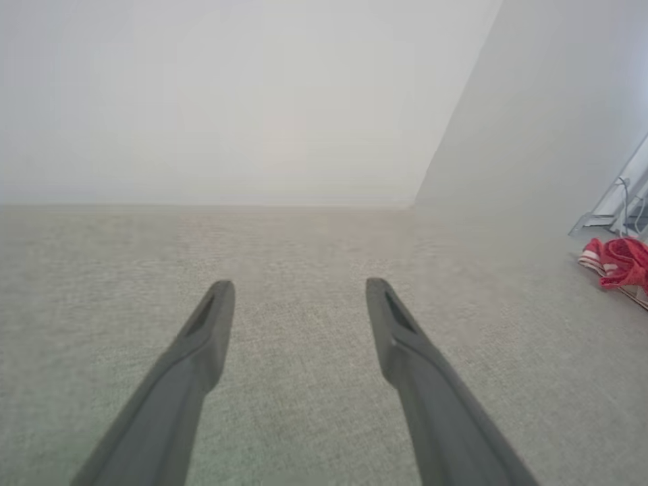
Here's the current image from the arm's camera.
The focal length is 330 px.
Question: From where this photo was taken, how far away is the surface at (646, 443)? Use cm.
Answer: roughly 20.4 cm

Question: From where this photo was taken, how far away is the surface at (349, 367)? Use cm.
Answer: roughly 18.4 cm

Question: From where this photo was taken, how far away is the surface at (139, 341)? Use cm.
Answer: roughly 16.2 cm

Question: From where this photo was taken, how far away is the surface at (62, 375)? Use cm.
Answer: roughly 14.2 cm

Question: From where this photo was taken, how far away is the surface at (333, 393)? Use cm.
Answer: roughly 16.9 cm

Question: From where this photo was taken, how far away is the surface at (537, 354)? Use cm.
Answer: roughly 23.4 cm

